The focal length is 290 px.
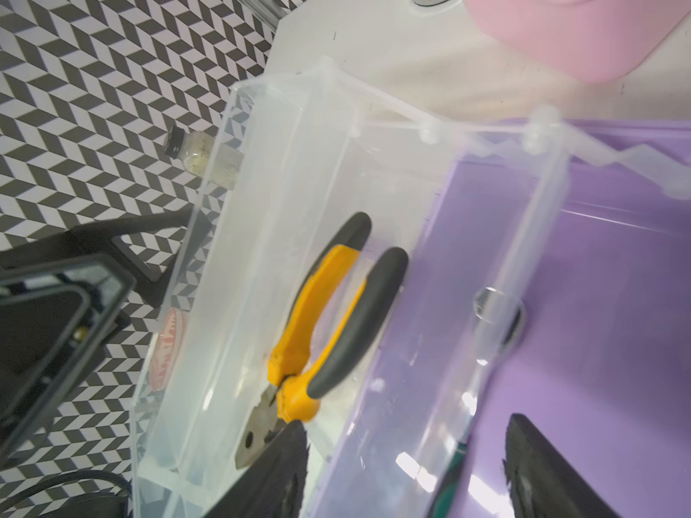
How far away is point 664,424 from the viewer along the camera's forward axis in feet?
0.367

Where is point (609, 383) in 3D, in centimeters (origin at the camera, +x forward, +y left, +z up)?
(12.7, -12.8, -5.6)

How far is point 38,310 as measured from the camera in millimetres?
128

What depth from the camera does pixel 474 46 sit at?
0.229 meters

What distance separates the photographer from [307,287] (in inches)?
6.41

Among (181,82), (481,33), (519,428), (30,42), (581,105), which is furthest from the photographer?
(181,82)

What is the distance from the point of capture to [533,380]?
14.9 centimetres

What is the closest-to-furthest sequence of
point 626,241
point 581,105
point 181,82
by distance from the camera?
1. point 626,241
2. point 581,105
3. point 181,82

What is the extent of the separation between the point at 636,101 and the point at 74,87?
0.687m

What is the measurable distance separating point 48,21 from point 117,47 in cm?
7.3

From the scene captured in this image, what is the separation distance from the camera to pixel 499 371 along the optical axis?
16.2cm

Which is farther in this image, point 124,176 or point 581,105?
point 124,176

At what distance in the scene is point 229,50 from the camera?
2.010 feet

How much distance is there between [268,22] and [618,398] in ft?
2.551

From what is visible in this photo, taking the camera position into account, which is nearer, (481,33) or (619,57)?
(619,57)

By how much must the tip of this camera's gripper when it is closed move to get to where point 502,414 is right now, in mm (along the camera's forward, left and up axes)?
(64, -75, -30)

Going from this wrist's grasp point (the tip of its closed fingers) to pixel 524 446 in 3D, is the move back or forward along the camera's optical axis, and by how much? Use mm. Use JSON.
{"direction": "back", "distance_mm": 20}

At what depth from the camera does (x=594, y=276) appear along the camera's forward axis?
14.1 cm

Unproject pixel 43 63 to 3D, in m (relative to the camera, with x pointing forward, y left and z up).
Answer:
(0.469, 0.429, 0.261)

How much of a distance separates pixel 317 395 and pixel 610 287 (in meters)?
0.154

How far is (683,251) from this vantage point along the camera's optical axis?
0.391 feet

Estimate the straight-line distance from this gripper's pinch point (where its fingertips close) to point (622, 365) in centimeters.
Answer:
12.3

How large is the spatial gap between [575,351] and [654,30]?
15.9 cm

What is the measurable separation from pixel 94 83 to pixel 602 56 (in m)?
0.659

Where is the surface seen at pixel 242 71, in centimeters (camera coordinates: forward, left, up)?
(63.3, 20.9, 36.3)

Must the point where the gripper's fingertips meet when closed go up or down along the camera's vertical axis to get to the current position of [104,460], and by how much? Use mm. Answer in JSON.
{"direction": "down", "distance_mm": 306}
